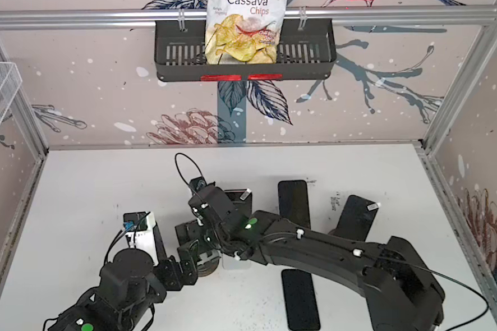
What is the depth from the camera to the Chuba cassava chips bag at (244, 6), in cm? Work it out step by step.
Real size ≈ 16.7 cm
Opposite edges: (205, 3), (283, 9)
Apparent size = √((283 − 205)² + (9 − 3)²) = 78 px
Focal length ≈ 410 px
Distance from the camera = focal length × real size / apparent size = 410 × 16.7 / 78 = 87.8 cm
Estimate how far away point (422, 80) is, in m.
1.102
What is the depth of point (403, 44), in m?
1.034
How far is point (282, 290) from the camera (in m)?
0.932
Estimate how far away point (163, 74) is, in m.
0.943
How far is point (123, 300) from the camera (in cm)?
56.4
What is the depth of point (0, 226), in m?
1.093
